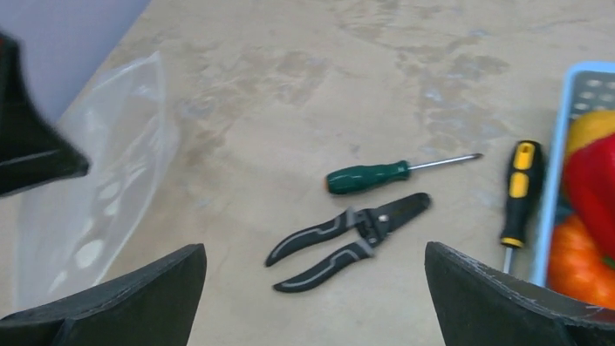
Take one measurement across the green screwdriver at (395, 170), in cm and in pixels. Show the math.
Real size: about 16.1 cm
Edges: (325, 185), (481, 154)
Size in pixels = sqrt((481 - 325)^2 + (185 - 154)^2) = 159 px
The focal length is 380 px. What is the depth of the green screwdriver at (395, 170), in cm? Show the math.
Depth = focal length * real size / size in pixels = 380 * 16.1 / 159 = 38.5 cm
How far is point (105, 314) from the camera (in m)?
0.08
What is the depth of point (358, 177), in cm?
38.2
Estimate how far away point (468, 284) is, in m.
0.10
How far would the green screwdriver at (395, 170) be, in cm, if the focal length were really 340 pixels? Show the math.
Depth = focal length * real size / size in pixels = 340 * 16.1 / 159 = 34.4 cm
